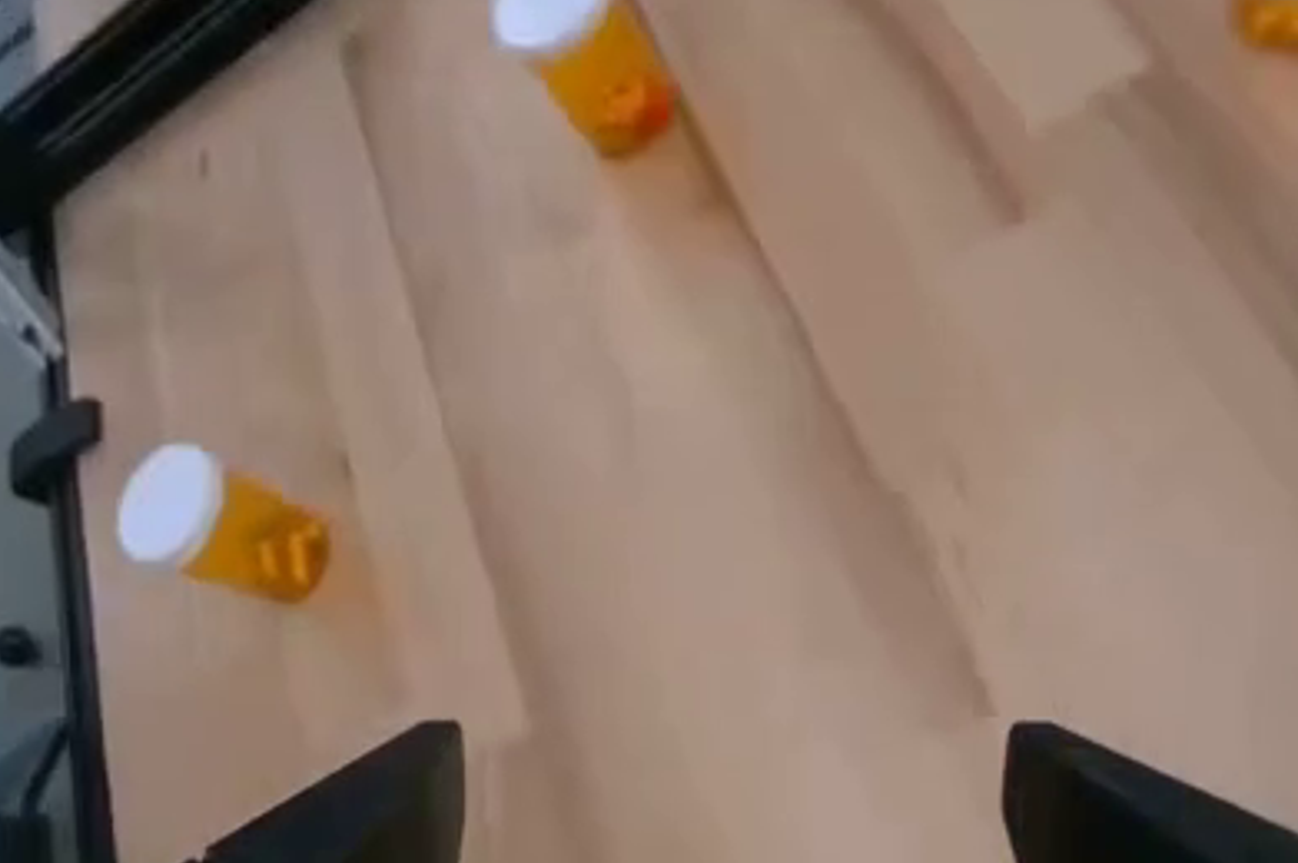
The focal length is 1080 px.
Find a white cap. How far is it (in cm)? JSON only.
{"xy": [170, 506], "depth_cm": 37.6}
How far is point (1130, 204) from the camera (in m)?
0.327
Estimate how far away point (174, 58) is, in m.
0.561
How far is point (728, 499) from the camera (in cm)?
35.7
